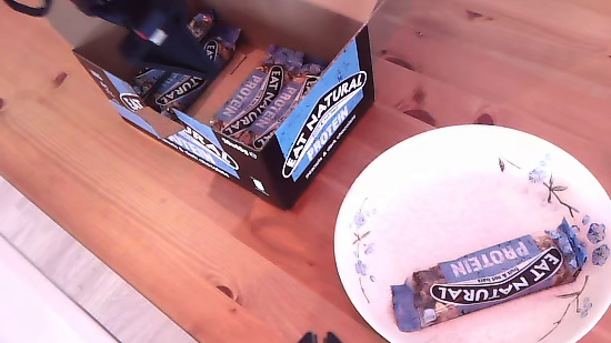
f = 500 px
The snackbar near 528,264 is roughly 3.8 centimetres across.
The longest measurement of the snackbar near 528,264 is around 13.3 centimetres.
